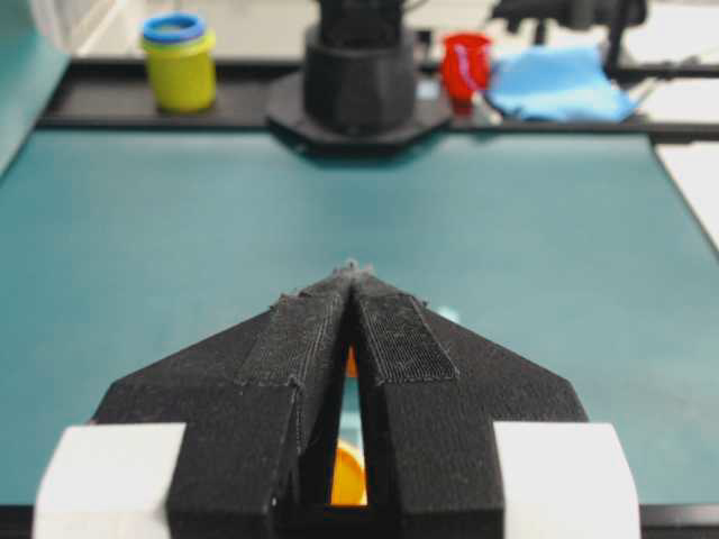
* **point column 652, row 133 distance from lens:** 51.7cm
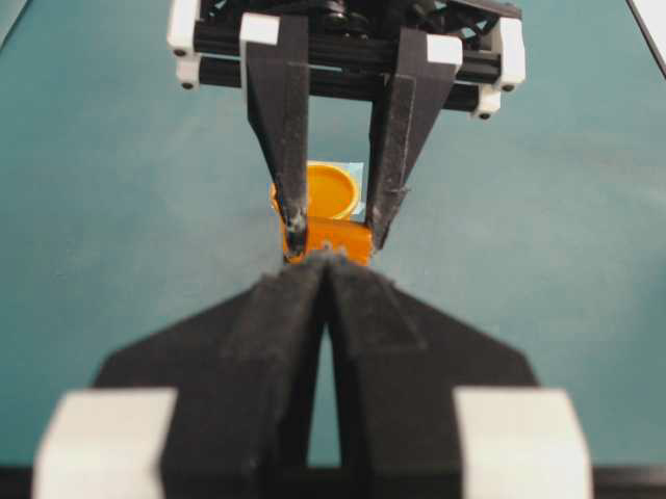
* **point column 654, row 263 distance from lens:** 31.1cm
